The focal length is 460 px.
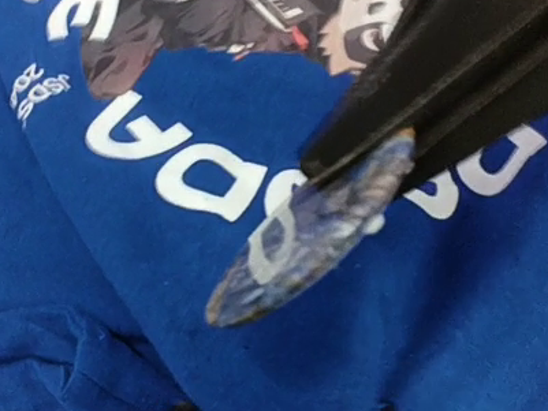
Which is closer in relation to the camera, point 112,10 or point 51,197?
point 51,197

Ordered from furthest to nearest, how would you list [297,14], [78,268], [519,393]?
1. [297,14]
2. [78,268]
3. [519,393]

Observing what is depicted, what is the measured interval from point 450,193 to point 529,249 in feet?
0.095

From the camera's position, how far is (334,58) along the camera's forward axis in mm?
144

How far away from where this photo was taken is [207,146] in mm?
134

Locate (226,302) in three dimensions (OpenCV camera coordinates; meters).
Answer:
(-0.007, 0.014, 0.067)

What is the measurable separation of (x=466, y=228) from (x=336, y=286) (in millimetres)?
41

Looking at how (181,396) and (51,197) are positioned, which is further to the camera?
(51,197)

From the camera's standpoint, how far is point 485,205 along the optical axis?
124mm

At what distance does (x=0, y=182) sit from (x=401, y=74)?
137 millimetres

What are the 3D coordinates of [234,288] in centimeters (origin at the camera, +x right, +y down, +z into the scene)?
(-0.6, 1.3, 6.9)

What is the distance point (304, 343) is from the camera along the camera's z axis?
110 mm

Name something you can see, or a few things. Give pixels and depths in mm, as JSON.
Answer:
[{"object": "small round blue-patterned brooch", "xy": [309, 231], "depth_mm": 63}]

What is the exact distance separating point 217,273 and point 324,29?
90 millimetres

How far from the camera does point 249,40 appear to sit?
0.148m

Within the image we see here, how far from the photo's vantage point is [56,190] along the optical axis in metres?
0.129

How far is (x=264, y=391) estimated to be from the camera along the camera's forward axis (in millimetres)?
104

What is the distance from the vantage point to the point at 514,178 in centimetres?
12.6
